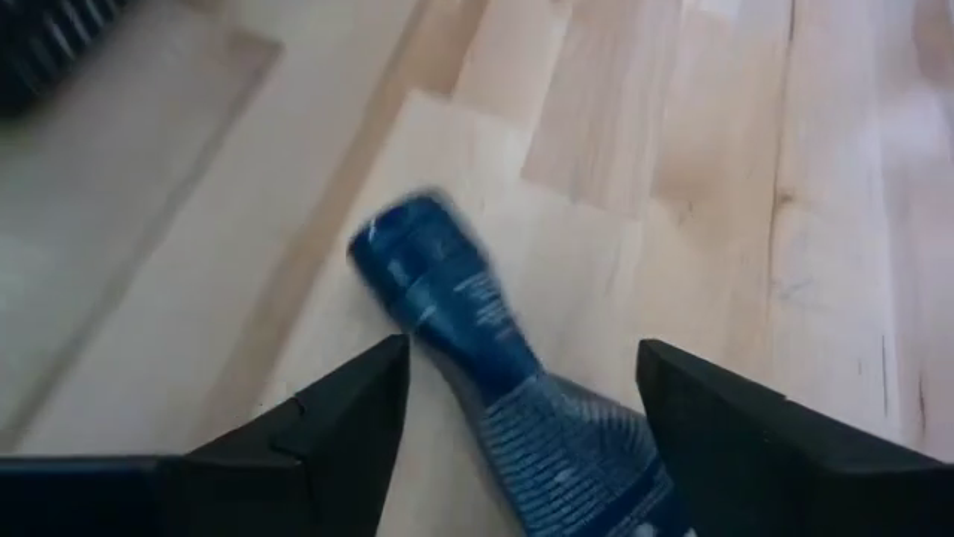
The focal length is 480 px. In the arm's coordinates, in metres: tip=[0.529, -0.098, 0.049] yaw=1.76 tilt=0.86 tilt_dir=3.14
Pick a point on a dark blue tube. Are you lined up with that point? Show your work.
Dark blue tube: pixel (453, 312)
Where the gripper would land, going straight down: (522, 360)
Offset right in the picture ≈ -0.016 m
Offset up in the picture ≈ 0.010 m
Picture right, in the arm's axes = (cos(yaw), sin(yaw)) = (cos(1.76), sin(1.76)) = (-0.188, 0.982)
Picture up, in the arm's axes = (-sin(yaw), cos(yaw)) = (-0.982, -0.188)
Move = offset right · picture right + offset up · picture up = -0.016 · (-0.188, 0.982) + 0.010 · (-0.982, -0.188) = (-0.007, -0.018) m
Target = tip + move = (0.529, -0.098) + (-0.007, -0.018) = (0.522, -0.116) m
Distance to move = √((-0.007)² + (-0.018)²) = 0.019 m
Lined up (within 0.02 m)? 0.019 < 0.02, so yes
